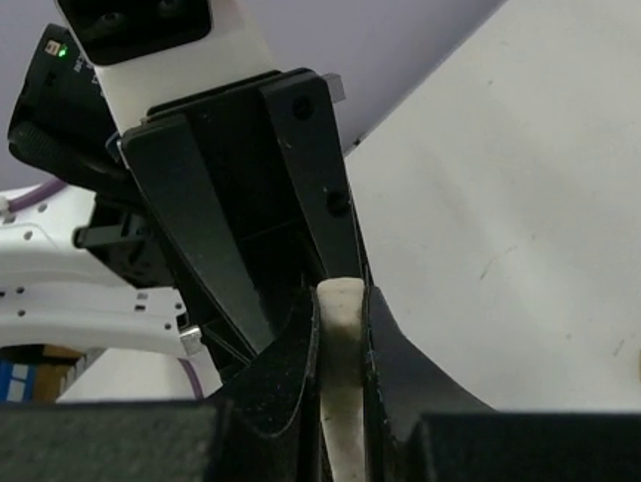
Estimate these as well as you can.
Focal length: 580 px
Where along the depth axis is the surface at column 145, row 184, counting from the camera?
Answer:
17.4 cm.
Estimate the distance between the camera and the surface at column 607, row 167.
Answer:
46.0 cm.
quick q: the surface at column 194, row 56 under 40 cm from the cam?
Answer:
Yes.
Guess how far the surface at column 624, row 342 is from the lens.
Answer:
40.1 cm.
